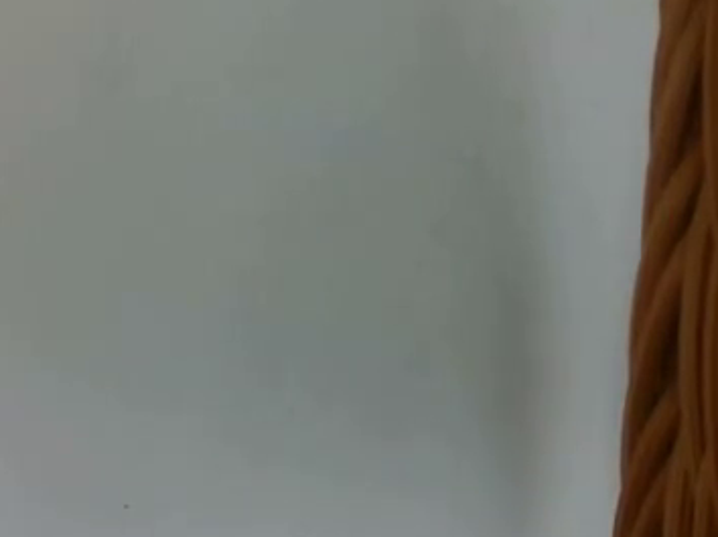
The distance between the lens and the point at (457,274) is 15in.
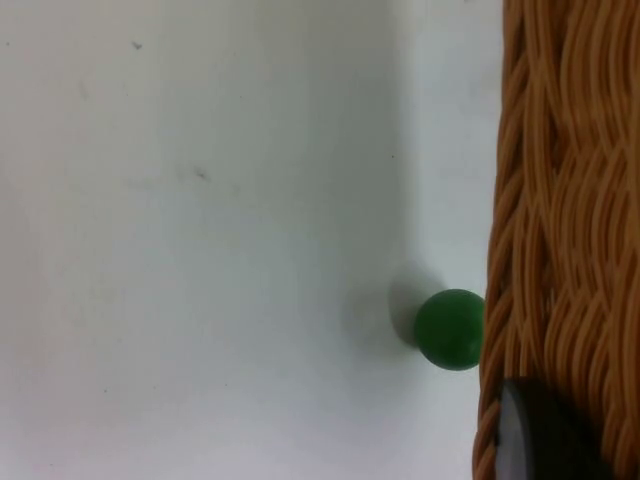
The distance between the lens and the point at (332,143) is 12in.
